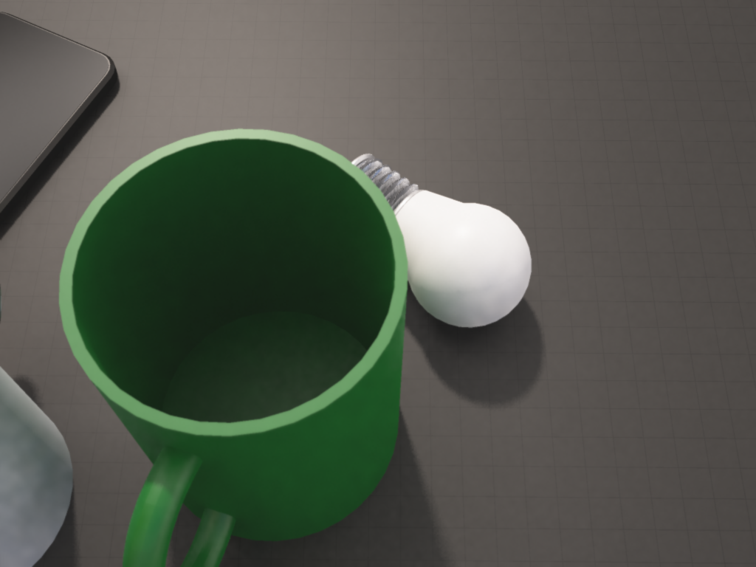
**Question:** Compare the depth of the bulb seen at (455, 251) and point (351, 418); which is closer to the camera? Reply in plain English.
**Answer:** Point (351, 418).

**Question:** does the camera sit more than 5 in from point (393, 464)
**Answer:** yes

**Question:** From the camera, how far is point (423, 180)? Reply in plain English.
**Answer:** Close to 14.2 in.

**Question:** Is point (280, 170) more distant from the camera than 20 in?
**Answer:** no

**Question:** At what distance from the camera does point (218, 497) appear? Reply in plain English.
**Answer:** It's roughly 9.9 in from the lens.

